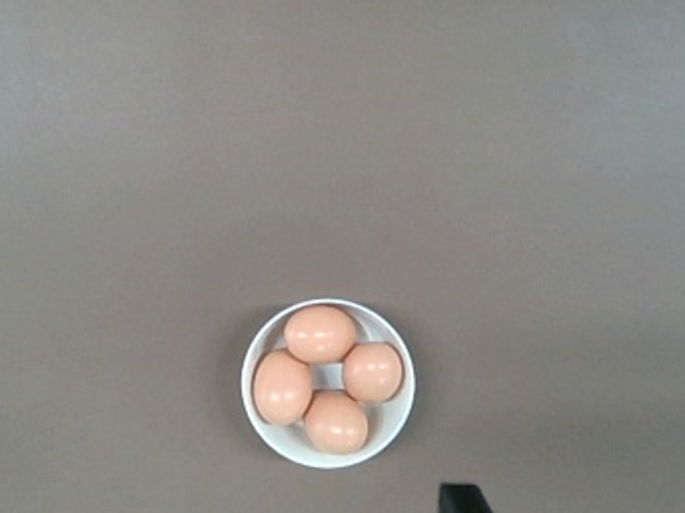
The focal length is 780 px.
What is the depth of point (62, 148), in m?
0.578
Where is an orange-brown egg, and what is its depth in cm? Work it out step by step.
Location: (336, 424)
Endpoints: (307, 409), (366, 438)
Apparent span = sqrt((366 - 307)^2 + (438 - 409)^2) = 66 px
Real span: about 4.5 cm
Distance from the camera = focal length * real span / apparent span = 780 * 4.5 / 66 = 53.2 cm
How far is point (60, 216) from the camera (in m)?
0.581
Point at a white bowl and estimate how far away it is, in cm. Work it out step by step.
Location: (288, 440)
Endpoints: (242, 384), (414, 384)
Apparent span = 414 - 242 = 172 px
Real span: about 12.0 cm
Distance from the camera = focal length * real span / apparent span = 780 * 12.0 / 172 = 54.4 cm
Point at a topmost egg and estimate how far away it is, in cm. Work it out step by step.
Location: (318, 330)
Endpoints: (284, 335), (354, 335)
Apparent span = 354 - 284 = 70 px
Real span: about 4.8 cm
Distance from the camera = focal length * real span / apparent span = 780 * 4.8 / 70 = 53.5 cm
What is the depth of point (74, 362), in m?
0.587
